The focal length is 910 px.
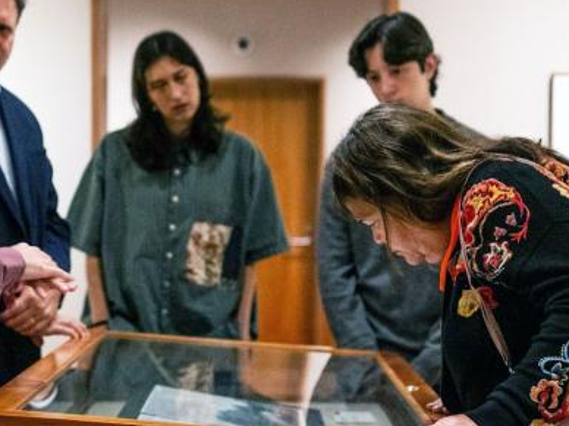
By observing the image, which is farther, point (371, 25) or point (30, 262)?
point (371, 25)

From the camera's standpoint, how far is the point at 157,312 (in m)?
2.67

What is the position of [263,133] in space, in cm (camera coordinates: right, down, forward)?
(-17, -62, 706)

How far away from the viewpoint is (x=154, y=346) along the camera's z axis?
216 centimetres

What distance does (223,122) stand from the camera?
2.93 m

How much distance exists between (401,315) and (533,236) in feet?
4.37

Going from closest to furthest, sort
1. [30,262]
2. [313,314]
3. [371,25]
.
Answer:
[30,262], [371,25], [313,314]

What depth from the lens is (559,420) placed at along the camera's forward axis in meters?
1.18

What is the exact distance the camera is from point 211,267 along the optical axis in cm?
271

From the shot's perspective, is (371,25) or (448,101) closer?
(371,25)

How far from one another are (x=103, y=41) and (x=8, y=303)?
84.9 inches

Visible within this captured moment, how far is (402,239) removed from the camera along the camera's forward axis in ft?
4.71

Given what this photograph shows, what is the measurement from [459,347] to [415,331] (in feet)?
3.79

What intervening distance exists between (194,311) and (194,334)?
7cm

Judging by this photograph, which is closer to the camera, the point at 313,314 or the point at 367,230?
the point at 367,230

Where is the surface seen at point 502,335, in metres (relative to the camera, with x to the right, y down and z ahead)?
(0.31, 0.17, 1.28)

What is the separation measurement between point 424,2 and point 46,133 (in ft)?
5.53

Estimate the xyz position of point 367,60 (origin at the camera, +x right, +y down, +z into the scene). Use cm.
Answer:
(24, -44, 261)

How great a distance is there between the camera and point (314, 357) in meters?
2.15

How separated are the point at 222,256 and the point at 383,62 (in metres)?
0.75

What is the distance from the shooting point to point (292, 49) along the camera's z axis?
7059 mm

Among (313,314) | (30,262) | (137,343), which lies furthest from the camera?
(313,314)

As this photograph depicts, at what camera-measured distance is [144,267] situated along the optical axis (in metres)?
2.68
